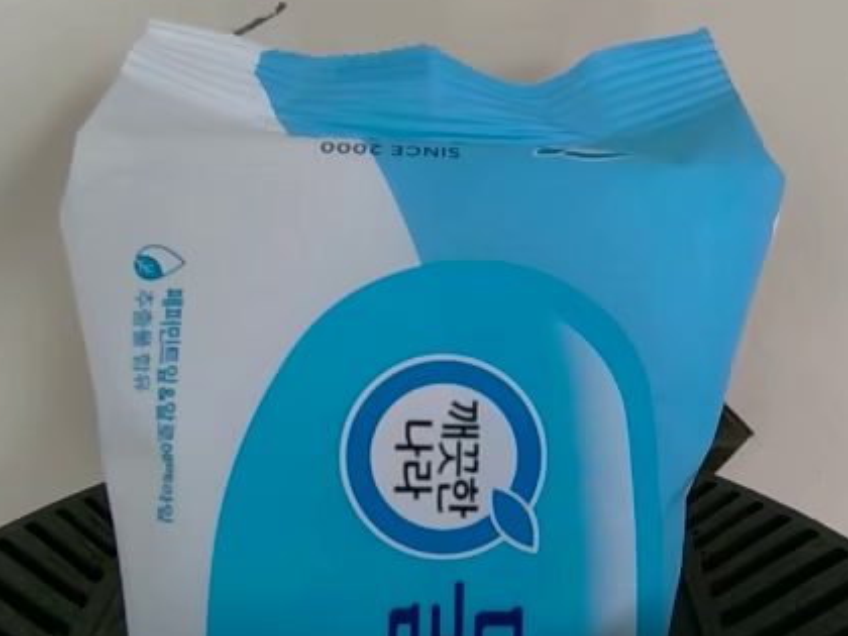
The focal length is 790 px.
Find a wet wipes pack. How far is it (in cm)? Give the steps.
Pixel: (412, 301)
Edges: (106, 464), (693, 473)
Apparent span = √((693 − 106)² + (473 − 464)²) = 587 px
Actual span ≈ 6.1 cm
Depth = focal length × actual span / apparent span = 790 × 6.1 / 587 = 8.2 cm
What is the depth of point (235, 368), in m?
0.08
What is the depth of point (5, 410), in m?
0.14
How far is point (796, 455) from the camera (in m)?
0.14
